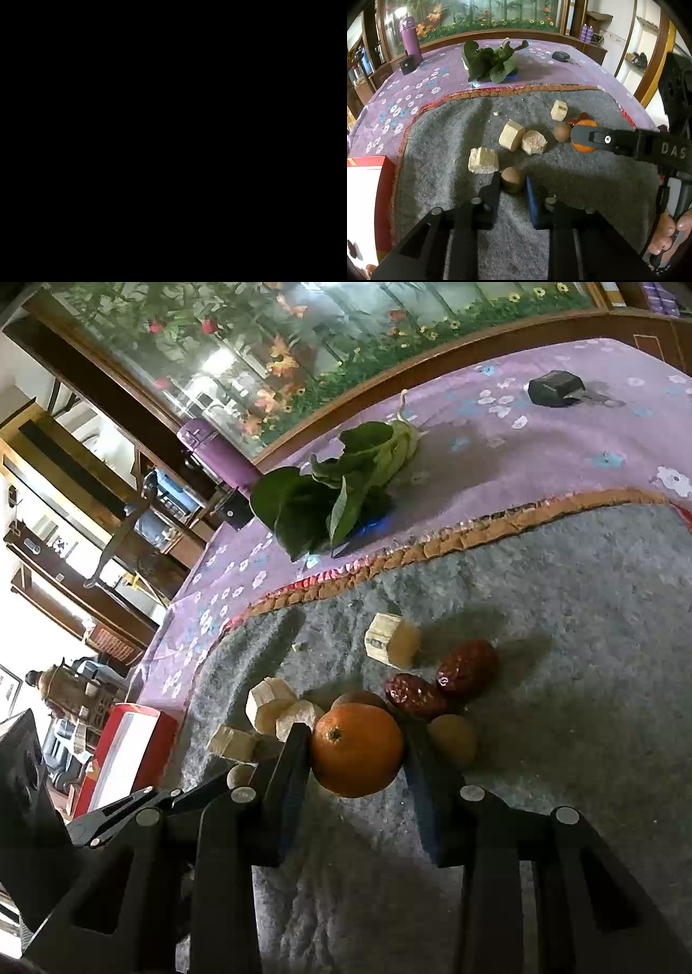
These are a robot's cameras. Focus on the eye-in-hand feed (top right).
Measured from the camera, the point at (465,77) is 255 mm away.
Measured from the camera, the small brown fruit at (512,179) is 107 mm away.
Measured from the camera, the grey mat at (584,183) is 125 mm away.
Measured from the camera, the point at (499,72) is 224 mm away.
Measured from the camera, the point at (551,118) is 178 mm away.
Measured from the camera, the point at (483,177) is 126 mm away.
